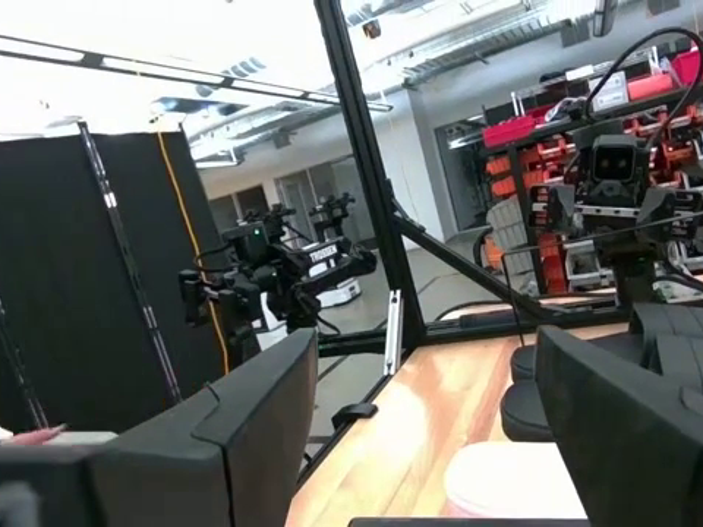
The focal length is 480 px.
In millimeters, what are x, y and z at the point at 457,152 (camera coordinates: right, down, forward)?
(1062, -1100, 4648)

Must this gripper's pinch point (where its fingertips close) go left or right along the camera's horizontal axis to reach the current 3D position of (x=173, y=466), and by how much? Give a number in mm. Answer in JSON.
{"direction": "left", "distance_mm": 35}

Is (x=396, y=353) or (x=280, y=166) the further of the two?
(x=280, y=166)

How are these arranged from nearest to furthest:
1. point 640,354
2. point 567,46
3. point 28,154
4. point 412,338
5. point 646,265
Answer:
point 640,354, point 646,265, point 412,338, point 28,154, point 567,46

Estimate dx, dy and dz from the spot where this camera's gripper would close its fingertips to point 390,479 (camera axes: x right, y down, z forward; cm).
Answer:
(2.2, 19.2, 34.9)

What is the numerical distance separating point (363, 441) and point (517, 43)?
484.2 centimetres

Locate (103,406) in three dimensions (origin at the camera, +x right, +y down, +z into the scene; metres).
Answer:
(-1.171, 0.676, 2.281)

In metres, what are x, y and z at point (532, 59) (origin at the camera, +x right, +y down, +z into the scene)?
(1.759, -1.985, 4.475)

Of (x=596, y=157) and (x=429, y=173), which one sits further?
(x=429, y=173)

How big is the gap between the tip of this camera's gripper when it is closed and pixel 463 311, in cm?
76.7

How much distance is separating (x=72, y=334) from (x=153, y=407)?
0.53m

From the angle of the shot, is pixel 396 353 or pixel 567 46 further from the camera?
pixel 567 46

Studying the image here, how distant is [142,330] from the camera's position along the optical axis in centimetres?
249.2

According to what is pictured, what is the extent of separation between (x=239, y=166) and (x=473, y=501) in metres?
4.67

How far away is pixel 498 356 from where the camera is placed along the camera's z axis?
67.8 centimetres

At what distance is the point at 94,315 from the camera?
2.34 meters

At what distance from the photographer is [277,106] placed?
4.63 metres

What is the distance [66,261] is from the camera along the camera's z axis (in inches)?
90.17

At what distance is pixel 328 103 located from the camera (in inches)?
181.42

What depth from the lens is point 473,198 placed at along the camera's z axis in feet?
15.19

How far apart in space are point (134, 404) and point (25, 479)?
2.66 m

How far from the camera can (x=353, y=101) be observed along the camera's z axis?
0.76 m

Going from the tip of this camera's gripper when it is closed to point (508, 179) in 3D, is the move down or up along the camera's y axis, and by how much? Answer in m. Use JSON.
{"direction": "up", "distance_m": 0.434}

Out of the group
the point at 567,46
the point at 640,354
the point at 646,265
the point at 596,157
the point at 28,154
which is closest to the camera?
the point at 640,354

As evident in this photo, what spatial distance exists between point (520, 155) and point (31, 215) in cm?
224.2

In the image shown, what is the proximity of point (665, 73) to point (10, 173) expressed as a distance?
9.772 ft

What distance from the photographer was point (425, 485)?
43.6 cm
